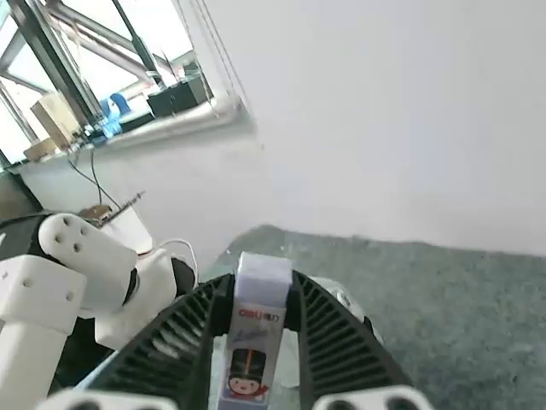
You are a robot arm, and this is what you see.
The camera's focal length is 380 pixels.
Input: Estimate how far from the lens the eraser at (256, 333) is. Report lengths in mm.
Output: 121
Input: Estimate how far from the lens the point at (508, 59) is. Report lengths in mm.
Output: 352
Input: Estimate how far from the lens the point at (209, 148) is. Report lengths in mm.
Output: 717
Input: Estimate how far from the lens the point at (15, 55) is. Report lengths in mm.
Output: 1488
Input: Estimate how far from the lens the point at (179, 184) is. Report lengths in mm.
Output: 869
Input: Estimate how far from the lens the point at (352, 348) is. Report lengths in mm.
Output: 91
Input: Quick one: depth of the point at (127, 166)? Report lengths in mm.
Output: 991
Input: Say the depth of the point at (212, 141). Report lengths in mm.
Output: 700
